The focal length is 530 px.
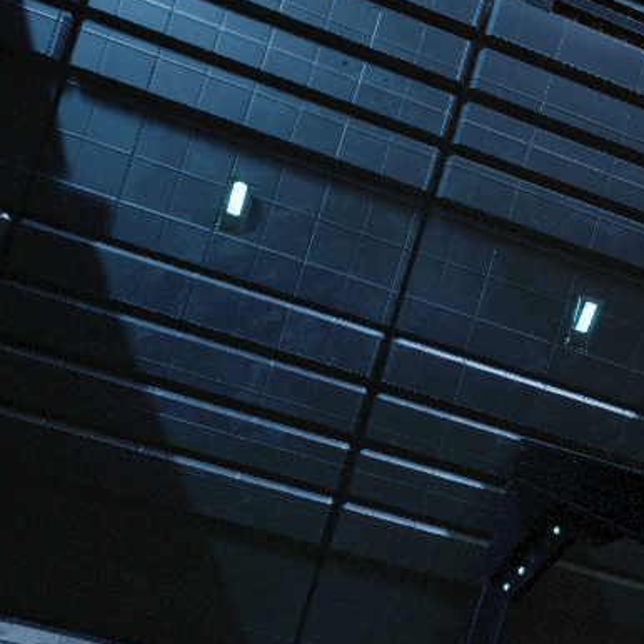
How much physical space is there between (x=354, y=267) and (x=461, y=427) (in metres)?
3.18

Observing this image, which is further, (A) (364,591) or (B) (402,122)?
(B) (402,122)

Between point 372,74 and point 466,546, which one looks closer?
point 466,546

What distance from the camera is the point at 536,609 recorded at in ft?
27.9

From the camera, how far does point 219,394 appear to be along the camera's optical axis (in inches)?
332

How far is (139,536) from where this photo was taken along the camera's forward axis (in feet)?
27.4

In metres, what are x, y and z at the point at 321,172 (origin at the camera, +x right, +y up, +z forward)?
(0.02, 2.38, 9.07)

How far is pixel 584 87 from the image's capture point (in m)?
9.25

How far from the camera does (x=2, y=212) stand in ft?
28.3

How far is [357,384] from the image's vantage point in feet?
28.7

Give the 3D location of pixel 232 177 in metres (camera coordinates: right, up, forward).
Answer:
(-1.37, 2.20, 8.81)

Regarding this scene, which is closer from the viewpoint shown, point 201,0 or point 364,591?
point 364,591

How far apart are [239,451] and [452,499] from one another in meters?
3.57

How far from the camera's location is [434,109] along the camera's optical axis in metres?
9.06

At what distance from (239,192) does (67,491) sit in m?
5.39

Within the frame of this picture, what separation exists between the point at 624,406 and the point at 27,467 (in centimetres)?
997

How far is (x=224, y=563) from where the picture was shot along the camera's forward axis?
836 centimetres

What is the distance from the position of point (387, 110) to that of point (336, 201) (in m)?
1.65

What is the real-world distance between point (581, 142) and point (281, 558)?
8.71 meters

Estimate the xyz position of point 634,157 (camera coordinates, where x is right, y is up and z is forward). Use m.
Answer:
(5.42, 2.80, 9.24)

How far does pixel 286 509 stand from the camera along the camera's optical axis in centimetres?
829
